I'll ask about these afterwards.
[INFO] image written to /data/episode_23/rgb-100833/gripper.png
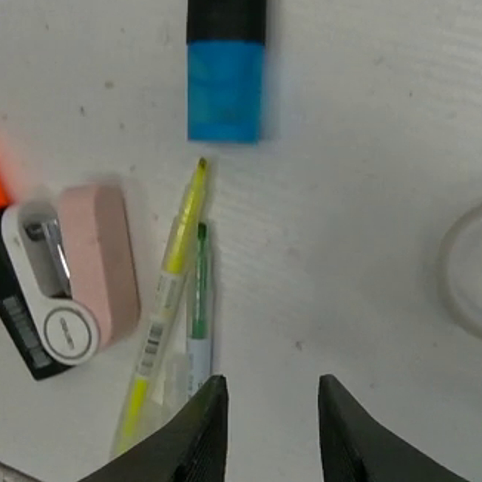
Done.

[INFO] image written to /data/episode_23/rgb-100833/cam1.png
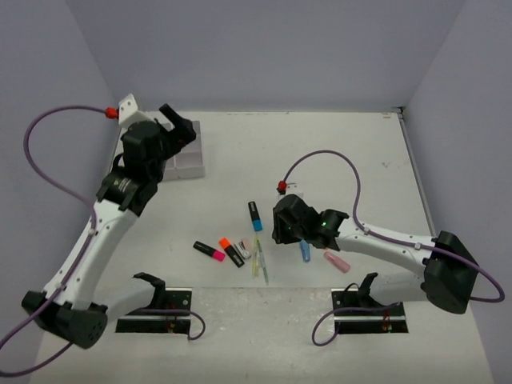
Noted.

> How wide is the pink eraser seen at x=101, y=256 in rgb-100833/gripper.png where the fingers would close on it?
0.025 m.
